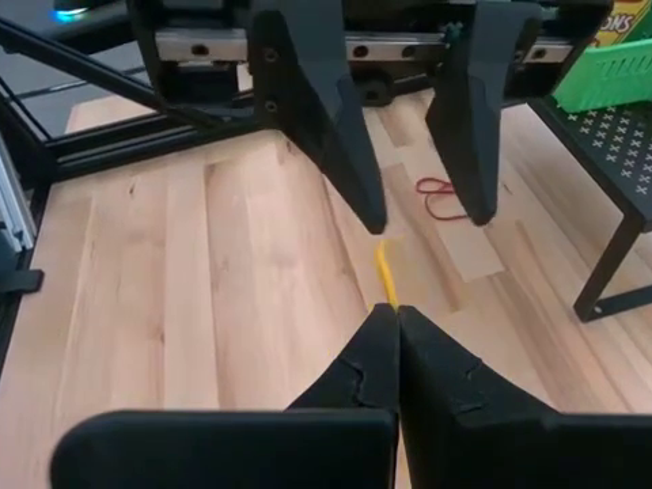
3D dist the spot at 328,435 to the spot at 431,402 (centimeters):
4.1
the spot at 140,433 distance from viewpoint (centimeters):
3.5
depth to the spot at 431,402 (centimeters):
7.0
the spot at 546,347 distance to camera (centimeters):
34.4
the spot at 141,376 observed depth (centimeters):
39.0
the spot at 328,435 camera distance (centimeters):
3.4
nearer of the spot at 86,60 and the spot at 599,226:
spot at 599,226
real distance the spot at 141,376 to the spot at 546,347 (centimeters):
34.2
